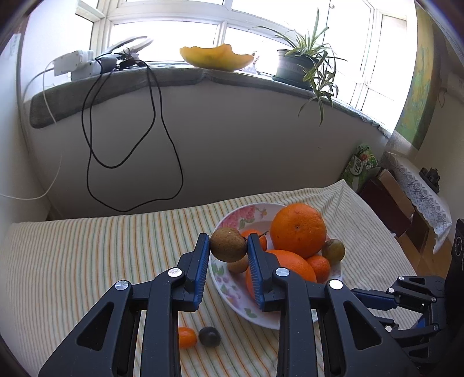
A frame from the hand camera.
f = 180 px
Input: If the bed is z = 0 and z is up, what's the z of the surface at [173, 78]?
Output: 16.1 cm.
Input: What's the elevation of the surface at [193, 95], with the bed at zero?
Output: 12.5 cm.
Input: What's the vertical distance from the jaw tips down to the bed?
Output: 9.2 cm.
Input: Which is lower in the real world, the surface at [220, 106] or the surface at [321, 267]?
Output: The surface at [321, 267].
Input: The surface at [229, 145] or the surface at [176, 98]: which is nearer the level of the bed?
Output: The surface at [229, 145].
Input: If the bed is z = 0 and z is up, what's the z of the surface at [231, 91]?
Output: 13.8 cm.
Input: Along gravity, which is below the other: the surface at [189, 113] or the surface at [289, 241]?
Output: The surface at [289, 241].
